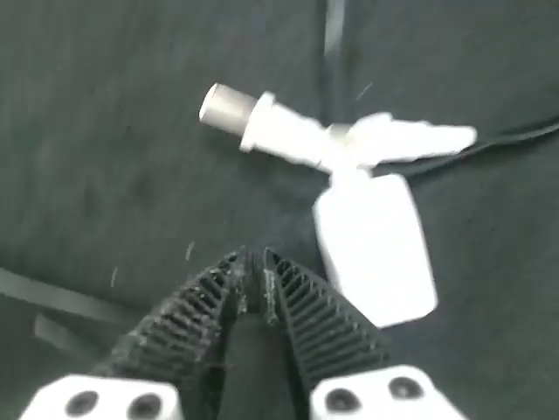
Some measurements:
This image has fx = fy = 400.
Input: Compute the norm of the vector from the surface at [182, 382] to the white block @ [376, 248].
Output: 8.3cm.
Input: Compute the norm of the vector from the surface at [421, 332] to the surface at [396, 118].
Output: 8.9cm.
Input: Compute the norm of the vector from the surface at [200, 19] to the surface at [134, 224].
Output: 7.6cm.
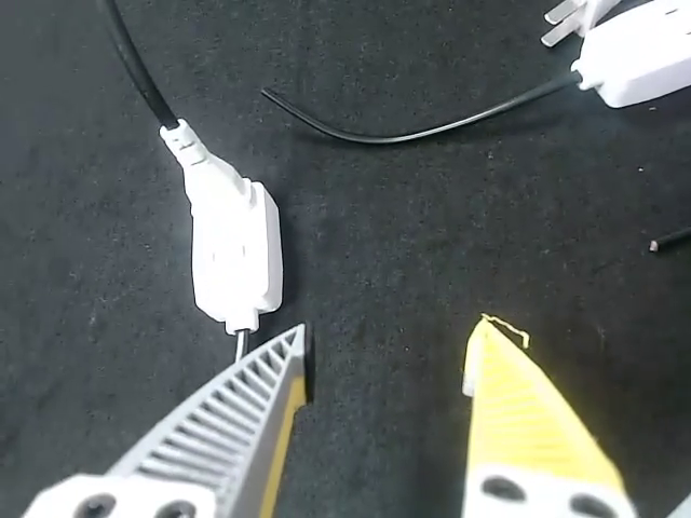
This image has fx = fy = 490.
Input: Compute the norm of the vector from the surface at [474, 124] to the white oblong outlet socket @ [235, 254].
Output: 10.6cm.
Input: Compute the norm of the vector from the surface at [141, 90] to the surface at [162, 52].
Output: 13.3cm.
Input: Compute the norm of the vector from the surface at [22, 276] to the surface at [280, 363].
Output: 16.8cm.
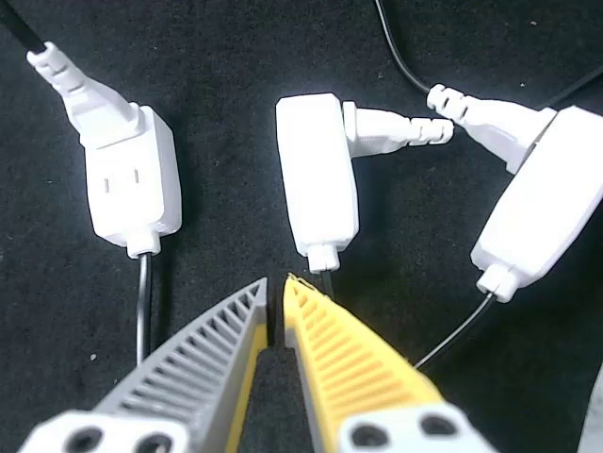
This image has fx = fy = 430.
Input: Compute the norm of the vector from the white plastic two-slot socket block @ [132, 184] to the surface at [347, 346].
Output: 9.6cm.
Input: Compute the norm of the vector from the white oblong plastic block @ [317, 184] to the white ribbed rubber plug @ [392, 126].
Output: 3.1cm.
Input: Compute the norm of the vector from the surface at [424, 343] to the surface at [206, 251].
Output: 8.2cm.
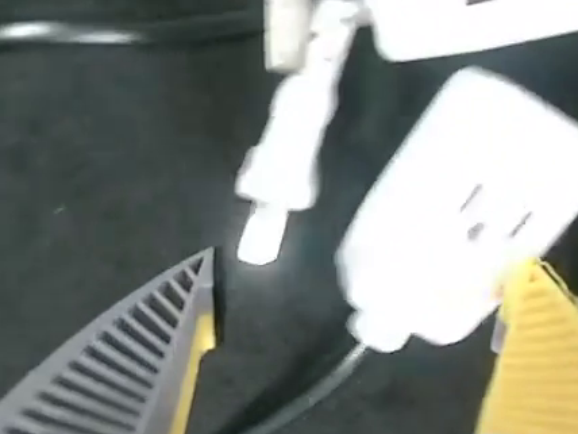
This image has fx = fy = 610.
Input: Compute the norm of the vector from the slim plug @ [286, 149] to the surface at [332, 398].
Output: 6.6cm.
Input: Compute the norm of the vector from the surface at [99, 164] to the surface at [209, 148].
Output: 2.6cm.
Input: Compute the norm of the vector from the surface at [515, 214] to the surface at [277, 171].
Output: 4.2cm.
